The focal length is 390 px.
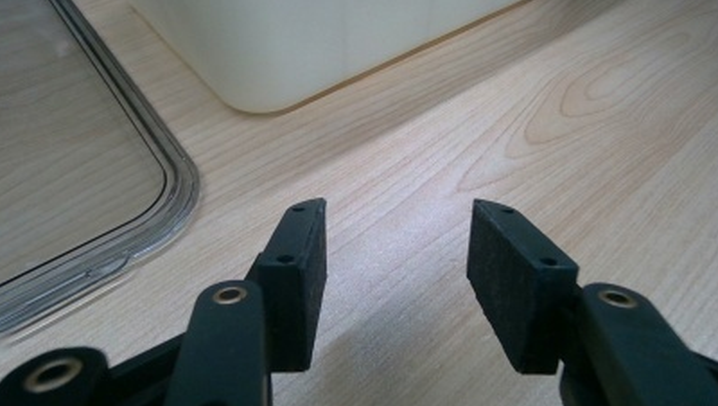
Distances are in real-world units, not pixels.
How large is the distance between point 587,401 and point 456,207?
3.74 inches

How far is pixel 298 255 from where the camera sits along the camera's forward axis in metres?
0.074

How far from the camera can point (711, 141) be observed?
0.574 feet

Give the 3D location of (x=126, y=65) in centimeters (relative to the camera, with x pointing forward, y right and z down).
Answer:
(21.5, -12.9, -7.6)

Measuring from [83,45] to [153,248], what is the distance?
15.7 centimetres

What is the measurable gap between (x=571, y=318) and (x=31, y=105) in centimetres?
24.3

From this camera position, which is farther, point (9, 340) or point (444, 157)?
point (444, 157)

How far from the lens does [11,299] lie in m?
0.123

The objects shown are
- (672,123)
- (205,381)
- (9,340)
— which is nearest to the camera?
(205,381)

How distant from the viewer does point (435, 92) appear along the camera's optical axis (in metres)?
0.199

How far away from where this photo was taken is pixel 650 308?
0.062 meters

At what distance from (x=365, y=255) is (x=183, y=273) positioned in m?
0.063

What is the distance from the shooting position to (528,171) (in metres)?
0.163

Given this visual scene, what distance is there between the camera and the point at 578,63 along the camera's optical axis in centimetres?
21.5

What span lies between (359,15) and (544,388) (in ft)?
0.530

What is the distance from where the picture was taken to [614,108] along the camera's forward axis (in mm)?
190

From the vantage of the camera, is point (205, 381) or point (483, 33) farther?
point (483, 33)

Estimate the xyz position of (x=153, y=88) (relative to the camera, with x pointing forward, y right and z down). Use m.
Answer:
(0.201, -0.107, -0.059)

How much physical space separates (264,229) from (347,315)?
4.6 cm

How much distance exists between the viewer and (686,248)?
0.138 metres

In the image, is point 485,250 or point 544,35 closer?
point 485,250

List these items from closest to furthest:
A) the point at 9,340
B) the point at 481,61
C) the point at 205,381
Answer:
the point at 205,381 → the point at 9,340 → the point at 481,61

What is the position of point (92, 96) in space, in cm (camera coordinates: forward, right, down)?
(19.5, -13.4, -5.4)
